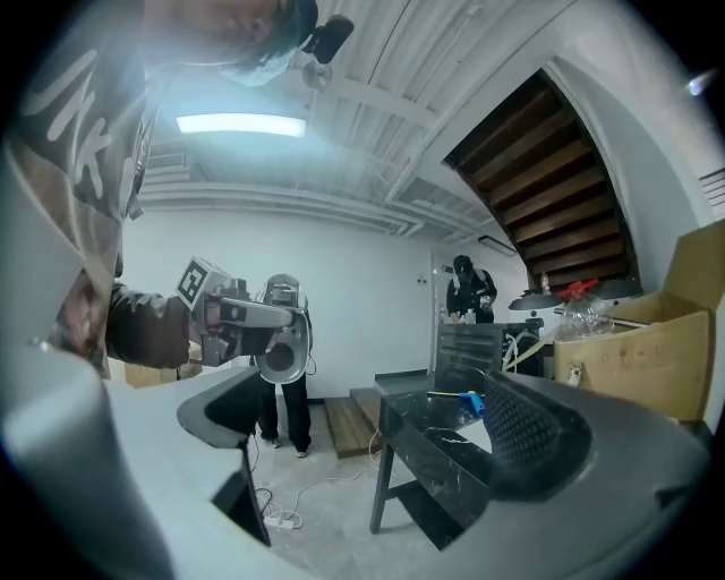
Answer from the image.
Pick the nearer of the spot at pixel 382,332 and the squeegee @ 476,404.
The squeegee @ 476,404
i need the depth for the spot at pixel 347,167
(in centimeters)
180.5cm
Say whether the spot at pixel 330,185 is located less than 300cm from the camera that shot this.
Yes
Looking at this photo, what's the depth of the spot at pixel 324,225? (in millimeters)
2316mm
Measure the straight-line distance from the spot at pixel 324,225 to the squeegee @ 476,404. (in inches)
96.4in
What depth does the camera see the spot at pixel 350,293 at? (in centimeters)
228.4cm
